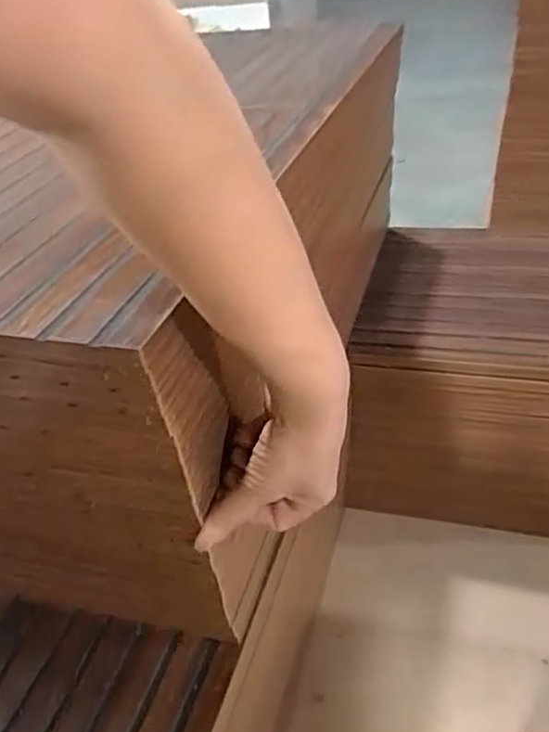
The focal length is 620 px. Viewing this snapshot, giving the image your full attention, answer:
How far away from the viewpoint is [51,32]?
18.8cm

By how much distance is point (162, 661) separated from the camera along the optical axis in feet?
1.563

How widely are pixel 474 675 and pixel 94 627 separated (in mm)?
478

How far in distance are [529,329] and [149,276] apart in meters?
0.581

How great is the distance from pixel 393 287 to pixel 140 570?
23.32 inches

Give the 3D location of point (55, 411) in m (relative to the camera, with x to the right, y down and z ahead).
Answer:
(-0.126, 0.027, 0.355)

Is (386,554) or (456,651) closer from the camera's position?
(456,651)

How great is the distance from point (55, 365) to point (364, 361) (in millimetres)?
507

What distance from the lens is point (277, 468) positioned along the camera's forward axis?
35.7cm

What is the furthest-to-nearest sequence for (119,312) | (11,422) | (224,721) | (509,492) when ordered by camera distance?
(509,492) → (224,721) → (11,422) → (119,312)

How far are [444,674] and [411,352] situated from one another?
39.8 centimetres

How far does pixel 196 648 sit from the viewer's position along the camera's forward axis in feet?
1.571

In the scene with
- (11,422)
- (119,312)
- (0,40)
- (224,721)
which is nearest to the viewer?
(0,40)

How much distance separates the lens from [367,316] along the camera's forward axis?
2.762 ft

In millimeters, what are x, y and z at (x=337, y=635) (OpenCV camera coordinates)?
(83, 359, 789)

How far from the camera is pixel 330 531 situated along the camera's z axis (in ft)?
2.927

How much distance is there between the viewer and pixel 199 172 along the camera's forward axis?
234 mm

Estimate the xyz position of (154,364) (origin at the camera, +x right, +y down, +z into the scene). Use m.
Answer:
(-0.060, 0.000, 0.313)

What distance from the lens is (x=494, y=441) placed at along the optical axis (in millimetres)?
806

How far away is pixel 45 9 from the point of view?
7.23 inches

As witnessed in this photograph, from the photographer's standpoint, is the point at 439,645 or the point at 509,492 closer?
the point at 439,645

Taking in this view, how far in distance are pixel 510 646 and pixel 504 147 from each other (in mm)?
1241

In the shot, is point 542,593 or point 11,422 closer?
point 11,422
